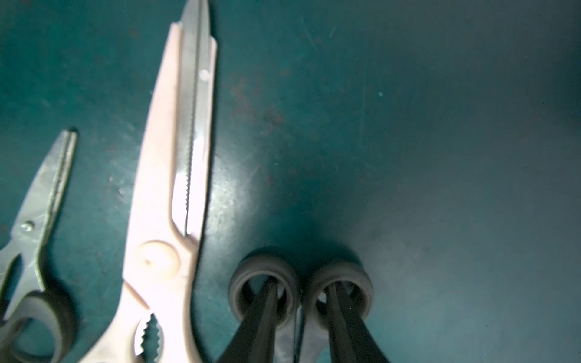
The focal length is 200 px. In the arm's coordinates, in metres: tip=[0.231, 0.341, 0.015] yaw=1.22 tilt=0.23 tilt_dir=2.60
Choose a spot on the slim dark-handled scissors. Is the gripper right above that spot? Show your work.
Slim dark-handled scissors: at (264, 259)
Going straight down, the gripper lands at: (301, 297)
Error right in the picture ≈ -0.016 m
Error up in the picture ≈ 0.019 m
Picture right, in the arm's axes = (cos(yaw), sin(yaw)) = (cos(1.22), sin(1.22)) = (0.344, 0.939)
Picture up, in the arm's axes = (-sin(yaw), cos(yaw)) = (-0.939, 0.344)
Move = error right × picture right + error up × picture up = -0.016 × (0.344, 0.939) + 0.019 × (-0.939, 0.344) = (-0.023, -0.008) m
Target = tip + move = (0.231, 0.341) + (-0.023, -0.008) = (0.208, 0.333) m
Length of the move = √((-0.023)² + (-0.008)²) = 0.024 m
Lined up (within 0.02 m)? 0.024 ≥ 0.02, so no
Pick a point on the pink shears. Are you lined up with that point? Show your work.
Pink shears: at (164, 176)
Going straight down, the gripper lands at: (301, 297)
Error right in the picture ≈ -0.053 m
Error up in the picture ≈ 0.054 m
Picture right, in the arm's axes = (cos(yaw), sin(yaw)) = (cos(1.22), sin(1.22)) = (0.344, 0.939)
Picture up, in the arm's axes = (-sin(yaw), cos(yaw)) = (-0.939, 0.344)
Move = error right × picture right + error up × picture up = -0.053 × (0.344, 0.939) + 0.054 × (-0.939, 0.344) = (-0.069, -0.031) m
Target = tip + move = (0.231, 0.341) + (-0.069, -0.031) = (0.162, 0.310) m
Length of the move = √((-0.069)² + (-0.031)²) = 0.076 m
Lined up (within 0.02 m)? 0.076 ≥ 0.02, so no
